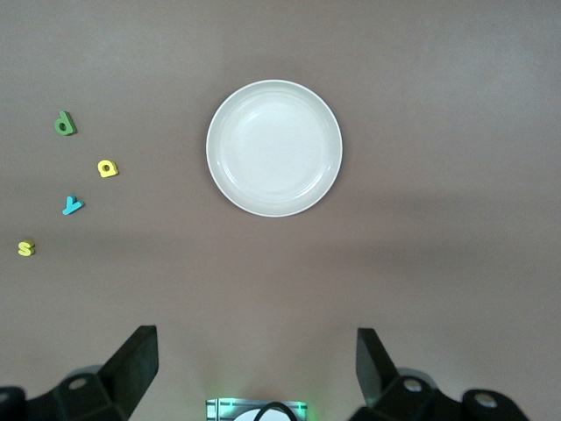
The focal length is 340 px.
Which sits closer to the camera, point x=422, y=332 or point x=264, y=146, in this frame? Answer: point x=264, y=146
Estimate the distance between the camera and point x=229, y=219. A rough figure will do. Answer: 22 inches
How much distance separates the camera from the beige plate at x=274, y=147? A rough figure will do. Answer: 20 inches
How far is point x=503, y=101 from me, looking through this camera? A rough figure will do. Answer: 20 inches
I need to know which of point x=358, y=139 and point x=468, y=360 is farther from the camera. Answer: point x=468, y=360
What is the distance between the camera and point x=351, y=207? A rough figure will do. Answer: 21 inches
